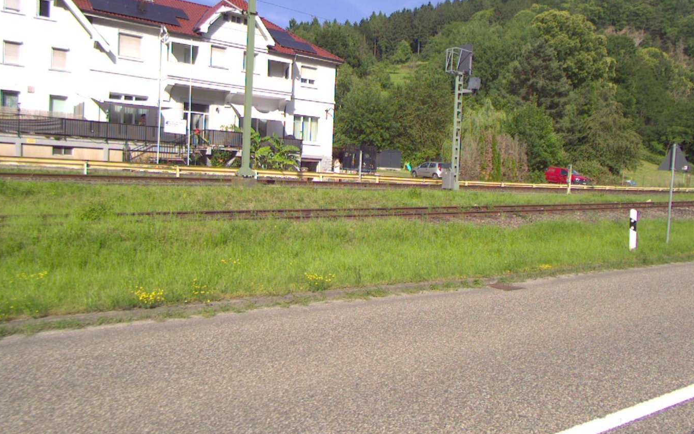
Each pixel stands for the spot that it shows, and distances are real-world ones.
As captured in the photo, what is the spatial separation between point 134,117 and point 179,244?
83.5 feet

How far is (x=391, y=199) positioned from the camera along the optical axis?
56.8ft

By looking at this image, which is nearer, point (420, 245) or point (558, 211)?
point (420, 245)

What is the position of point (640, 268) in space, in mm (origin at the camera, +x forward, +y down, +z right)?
(10496, 965, 5773)

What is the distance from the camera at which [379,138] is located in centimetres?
5702

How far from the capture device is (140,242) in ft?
27.4

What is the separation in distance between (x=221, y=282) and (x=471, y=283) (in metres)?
4.08

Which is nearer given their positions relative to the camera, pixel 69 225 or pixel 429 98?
pixel 69 225

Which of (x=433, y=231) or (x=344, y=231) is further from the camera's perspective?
(x=433, y=231)

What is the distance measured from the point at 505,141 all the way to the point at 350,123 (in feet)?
60.1

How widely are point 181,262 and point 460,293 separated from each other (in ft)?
13.6

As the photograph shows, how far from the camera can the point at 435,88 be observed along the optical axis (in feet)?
196

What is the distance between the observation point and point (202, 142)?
1306 inches

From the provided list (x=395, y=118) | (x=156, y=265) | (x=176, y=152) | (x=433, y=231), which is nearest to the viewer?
(x=156, y=265)

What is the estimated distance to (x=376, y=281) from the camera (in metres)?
7.49

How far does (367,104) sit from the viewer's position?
5659 cm

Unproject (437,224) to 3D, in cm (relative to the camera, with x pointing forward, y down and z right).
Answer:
(1273, 18, 222)

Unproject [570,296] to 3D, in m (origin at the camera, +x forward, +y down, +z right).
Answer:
(7.60, 1.09, 3.21)

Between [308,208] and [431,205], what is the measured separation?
474cm

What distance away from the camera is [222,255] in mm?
8153

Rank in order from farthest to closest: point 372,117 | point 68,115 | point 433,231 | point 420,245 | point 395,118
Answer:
point 395,118
point 372,117
point 68,115
point 433,231
point 420,245

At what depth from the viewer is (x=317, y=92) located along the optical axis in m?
38.1

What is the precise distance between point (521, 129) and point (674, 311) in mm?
41905
